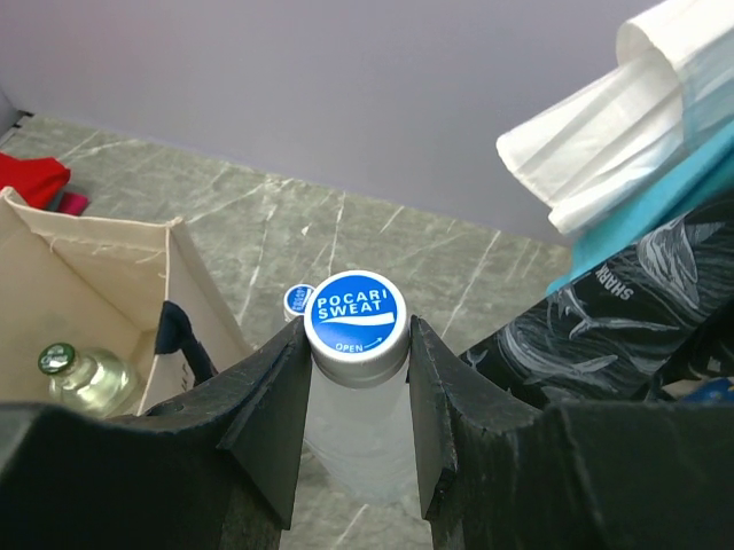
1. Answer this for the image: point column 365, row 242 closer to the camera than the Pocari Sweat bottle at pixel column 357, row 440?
no
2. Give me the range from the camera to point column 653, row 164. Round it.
~26 cm
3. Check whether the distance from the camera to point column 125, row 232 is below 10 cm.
no
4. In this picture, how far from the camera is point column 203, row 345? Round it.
~40 cm
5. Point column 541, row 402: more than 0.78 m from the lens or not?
no
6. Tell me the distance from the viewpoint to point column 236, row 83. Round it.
~60 cm
